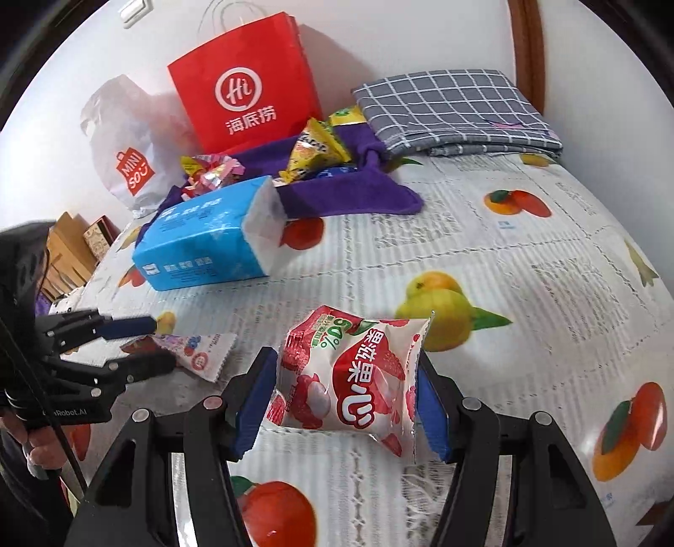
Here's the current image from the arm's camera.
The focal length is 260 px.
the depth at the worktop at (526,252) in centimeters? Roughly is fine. ~17 centimetres
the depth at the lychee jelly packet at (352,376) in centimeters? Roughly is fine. ~10 centimetres
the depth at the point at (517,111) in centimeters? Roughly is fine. ~31 centimetres
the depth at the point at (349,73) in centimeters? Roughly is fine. ~38 centimetres
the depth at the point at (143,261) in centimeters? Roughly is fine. ~21 centimetres
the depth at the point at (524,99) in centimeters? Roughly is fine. ~32 centimetres
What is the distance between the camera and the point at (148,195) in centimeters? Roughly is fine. ~41 centimetres
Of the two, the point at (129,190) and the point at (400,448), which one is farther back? The point at (129,190)
